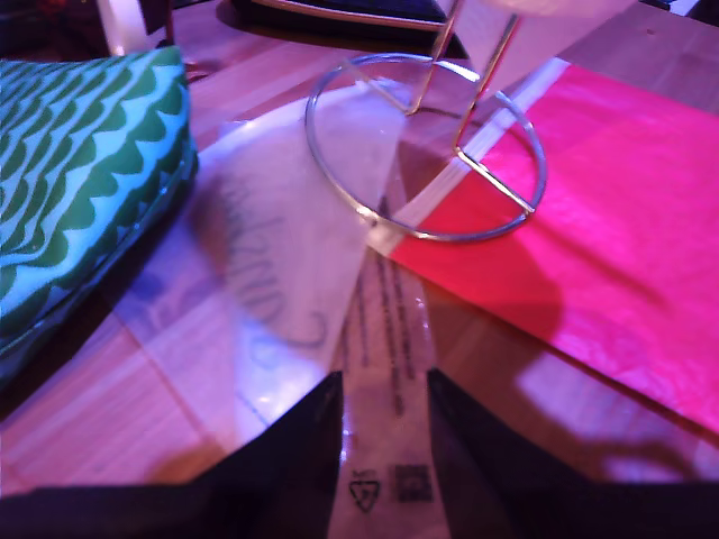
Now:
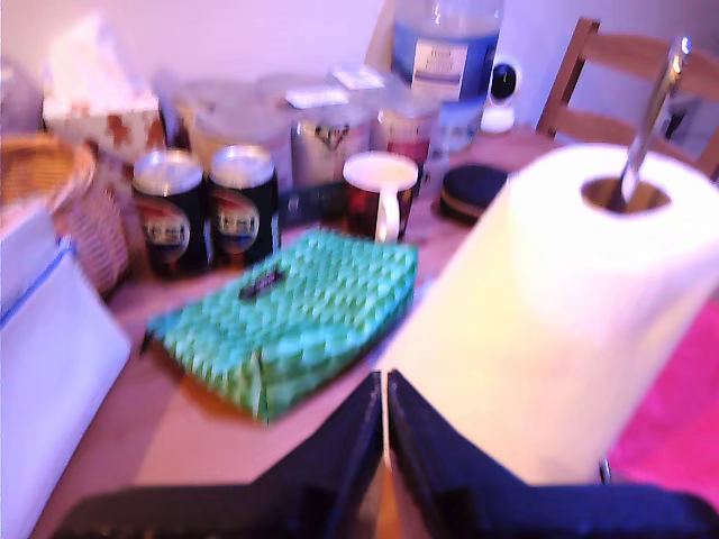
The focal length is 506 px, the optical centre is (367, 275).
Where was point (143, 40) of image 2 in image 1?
out of view
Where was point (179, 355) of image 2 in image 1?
out of view
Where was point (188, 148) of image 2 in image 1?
out of view
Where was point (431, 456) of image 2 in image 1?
on the gripper
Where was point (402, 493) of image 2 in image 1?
on the gripper
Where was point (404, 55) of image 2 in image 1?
out of view
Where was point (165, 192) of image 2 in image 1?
out of view
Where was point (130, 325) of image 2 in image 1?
out of view
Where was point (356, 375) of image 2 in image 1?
[89, 347]
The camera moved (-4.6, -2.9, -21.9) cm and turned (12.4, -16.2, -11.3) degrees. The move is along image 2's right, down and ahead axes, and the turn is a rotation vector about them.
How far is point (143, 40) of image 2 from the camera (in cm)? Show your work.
Same point in image 1: out of view, so can't triangulate
Estimated depth ≈ 60.2 cm
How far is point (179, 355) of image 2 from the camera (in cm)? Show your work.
Same point in image 1: out of view, so can't triangulate
Estimated depth ≈ 39.1 cm
